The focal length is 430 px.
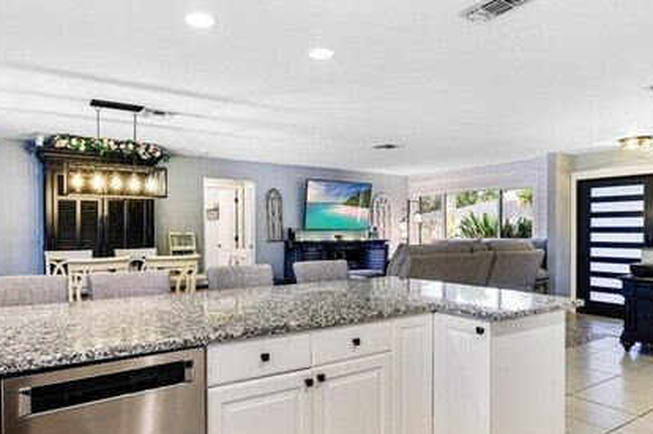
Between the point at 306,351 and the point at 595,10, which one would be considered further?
the point at 595,10

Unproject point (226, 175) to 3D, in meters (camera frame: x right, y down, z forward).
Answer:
(-1.71, -0.68, 7.02)

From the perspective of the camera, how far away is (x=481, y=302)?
2.35 meters

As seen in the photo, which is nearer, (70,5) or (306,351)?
(306,351)

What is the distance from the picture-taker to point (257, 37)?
8.63 feet

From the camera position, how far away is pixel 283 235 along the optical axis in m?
7.76

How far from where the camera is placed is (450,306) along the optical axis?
7.25ft

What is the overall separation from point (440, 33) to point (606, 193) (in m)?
5.43

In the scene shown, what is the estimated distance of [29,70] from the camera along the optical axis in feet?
9.42

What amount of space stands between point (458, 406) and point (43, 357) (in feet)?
5.98

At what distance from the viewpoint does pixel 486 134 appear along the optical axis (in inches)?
223

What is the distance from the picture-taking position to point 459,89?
3.83 m

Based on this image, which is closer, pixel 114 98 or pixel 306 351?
pixel 306 351

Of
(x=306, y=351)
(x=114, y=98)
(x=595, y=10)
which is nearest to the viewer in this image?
(x=306, y=351)

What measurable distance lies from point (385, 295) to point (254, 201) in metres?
5.18

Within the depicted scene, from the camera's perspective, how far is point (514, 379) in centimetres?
214

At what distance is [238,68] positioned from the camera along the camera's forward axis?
10.2ft

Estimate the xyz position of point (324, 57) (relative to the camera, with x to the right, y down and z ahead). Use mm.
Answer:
(-43, -1083, 3020)

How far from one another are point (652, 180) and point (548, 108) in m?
2.99

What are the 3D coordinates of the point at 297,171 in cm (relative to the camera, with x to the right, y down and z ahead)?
(-60, -83, 801)

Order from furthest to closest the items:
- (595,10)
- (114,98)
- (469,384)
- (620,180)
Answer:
(620,180) → (114,98) → (595,10) → (469,384)

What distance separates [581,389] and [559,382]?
1.71 m

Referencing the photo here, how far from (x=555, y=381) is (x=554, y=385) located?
3cm
